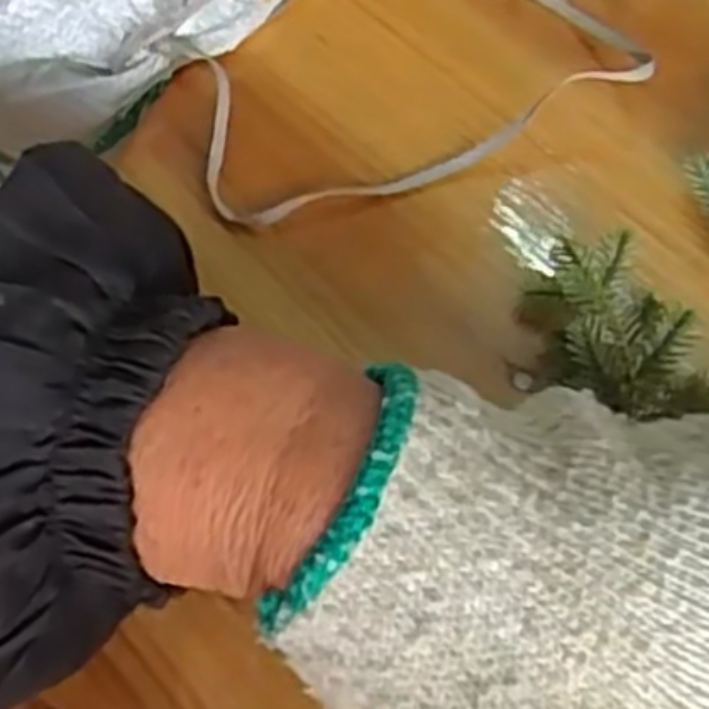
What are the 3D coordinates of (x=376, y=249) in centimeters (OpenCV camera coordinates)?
(0.7, -3.2, 34.9)

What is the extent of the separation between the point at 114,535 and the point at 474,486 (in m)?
0.073

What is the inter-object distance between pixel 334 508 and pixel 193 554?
3.5 centimetres

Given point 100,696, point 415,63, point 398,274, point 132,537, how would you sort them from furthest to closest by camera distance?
point 415,63 > point 398,274 > point 100,696 > point 132,537

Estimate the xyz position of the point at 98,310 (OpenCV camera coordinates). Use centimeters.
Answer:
(-5.4, -1.0, 24.8)

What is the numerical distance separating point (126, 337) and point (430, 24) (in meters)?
0.211

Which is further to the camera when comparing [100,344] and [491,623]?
[100,344]

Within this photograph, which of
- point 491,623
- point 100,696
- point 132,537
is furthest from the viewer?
point 100,696

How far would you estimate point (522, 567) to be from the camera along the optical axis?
0.732 feet

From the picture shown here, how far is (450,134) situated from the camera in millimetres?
370

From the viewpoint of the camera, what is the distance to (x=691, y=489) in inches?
9.49

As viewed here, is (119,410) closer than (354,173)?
Yes

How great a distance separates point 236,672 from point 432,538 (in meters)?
0.080

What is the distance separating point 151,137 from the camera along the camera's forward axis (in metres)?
0.377

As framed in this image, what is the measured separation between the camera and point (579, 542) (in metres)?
0.226

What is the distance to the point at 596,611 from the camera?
0.726 ft

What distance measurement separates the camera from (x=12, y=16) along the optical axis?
367 mm

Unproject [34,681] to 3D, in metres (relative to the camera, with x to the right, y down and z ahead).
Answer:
(-0.069, 0.070, 0.263)

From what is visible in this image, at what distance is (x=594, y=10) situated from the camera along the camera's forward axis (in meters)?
0.411

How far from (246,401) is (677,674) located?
0.313 feet

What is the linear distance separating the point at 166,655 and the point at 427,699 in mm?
83

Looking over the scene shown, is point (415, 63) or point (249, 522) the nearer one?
point (249, 522)

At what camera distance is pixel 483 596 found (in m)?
0.220
